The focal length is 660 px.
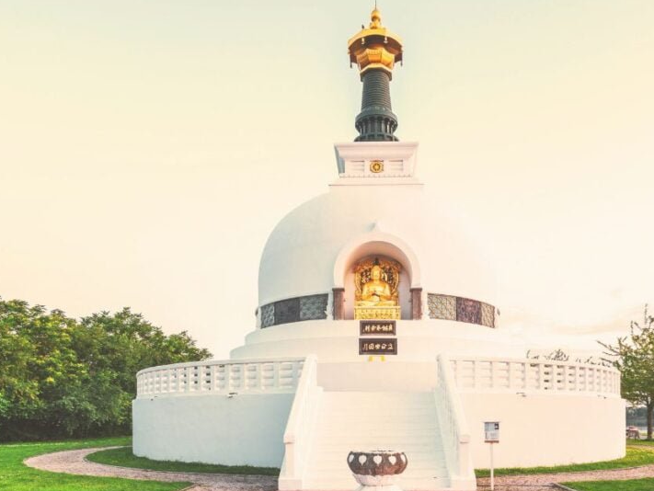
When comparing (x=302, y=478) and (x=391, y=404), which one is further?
(x=391, y=404)

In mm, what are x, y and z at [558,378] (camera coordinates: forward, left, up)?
(15690, -5655, -3245)

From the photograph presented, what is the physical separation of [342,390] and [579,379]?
5.95 m

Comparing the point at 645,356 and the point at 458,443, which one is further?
the point at 645,356

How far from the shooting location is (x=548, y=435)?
591 inches

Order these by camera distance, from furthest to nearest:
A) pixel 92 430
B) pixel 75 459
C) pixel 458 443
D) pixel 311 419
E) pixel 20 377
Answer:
1. pixel 92 430
2. pixel 20 377
3. pixel 75 459
4. pixel 311 419
5. pixel 458 443

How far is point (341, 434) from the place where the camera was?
1394 centimetres

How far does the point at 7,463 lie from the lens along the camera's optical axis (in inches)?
692

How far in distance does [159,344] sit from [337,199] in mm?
19939

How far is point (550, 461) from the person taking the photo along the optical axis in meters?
14.9

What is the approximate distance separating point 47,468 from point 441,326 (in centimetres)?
1116

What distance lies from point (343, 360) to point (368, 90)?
13.5 m

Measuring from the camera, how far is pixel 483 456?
14265 mm

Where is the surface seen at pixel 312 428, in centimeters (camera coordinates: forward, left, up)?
(1403, 30, -386)

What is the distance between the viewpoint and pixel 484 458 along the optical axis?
46.8 ft

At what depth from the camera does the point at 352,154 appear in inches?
957

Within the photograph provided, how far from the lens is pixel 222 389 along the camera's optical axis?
53.5 ft

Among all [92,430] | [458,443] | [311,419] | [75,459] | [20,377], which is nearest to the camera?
[458,443]

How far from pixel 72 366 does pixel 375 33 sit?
19683mm

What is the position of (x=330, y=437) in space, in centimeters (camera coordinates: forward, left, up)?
(1389, -9, -402)

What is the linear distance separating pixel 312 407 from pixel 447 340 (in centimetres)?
603

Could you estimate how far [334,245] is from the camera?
2139 centimetres

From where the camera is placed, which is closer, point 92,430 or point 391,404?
point 391,404
